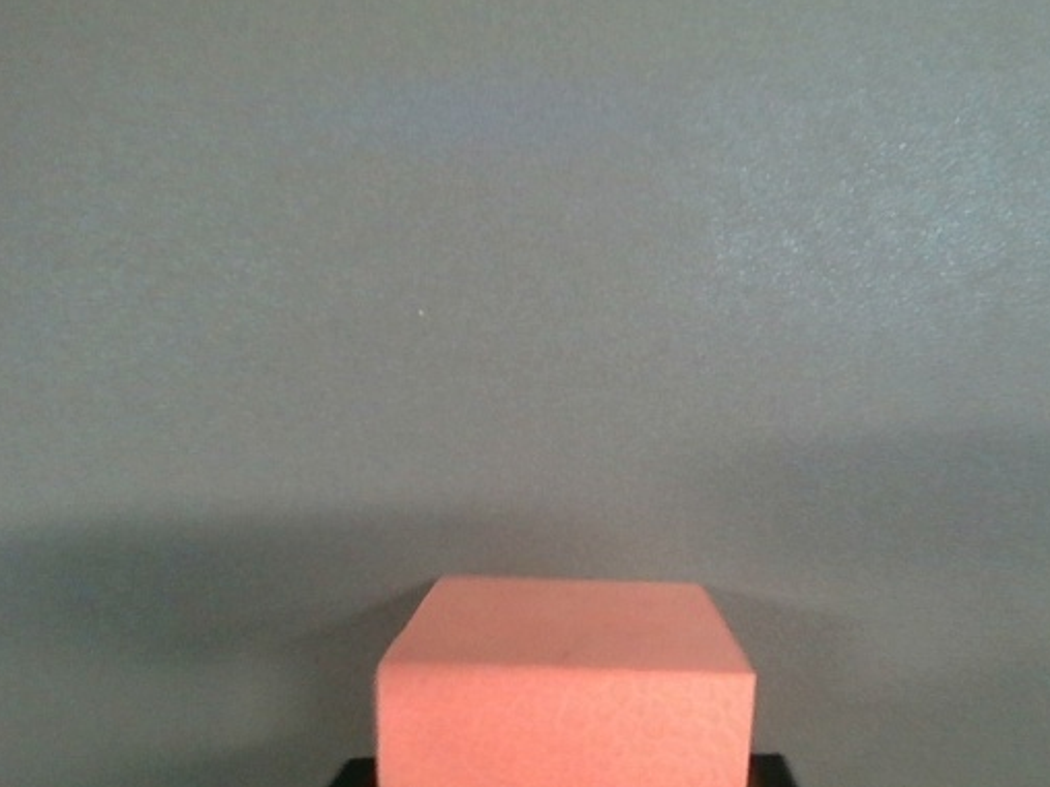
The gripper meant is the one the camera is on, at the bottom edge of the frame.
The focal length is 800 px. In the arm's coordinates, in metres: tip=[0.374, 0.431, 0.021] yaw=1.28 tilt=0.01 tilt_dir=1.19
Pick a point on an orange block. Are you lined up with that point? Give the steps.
Orange block: at (563, 719)
Where the gripper would land: (568, 781)
Error right in the image ≈ 0.001 m
Error up in the image ≈ 0.027 m
Image right, in the arm's axes = (cos(yaw), sin(yaw)) = (cos(1.28), sin(1.28)) = (0.287, 0.958)
Image up, in the arm's axes = (-sin(yaw), cos(yaw)) = (-0.958, 0.287)
Move = error right * image right + error up * image up = 0.001 * (0.287, 0.958) + 0.027 * (-0.958, 0.287) = (-0.026, 0.009) m
Goal = tip + move = (0.374, 0.431) + (-0.026, 0.009) = (0.348, 0.440) m
Distance to move = sqrt((-0.026)^2 + 0.009^2) = 0.028 m
Lined up (within 0.02 m)? 0.028 >= 0.02, so no
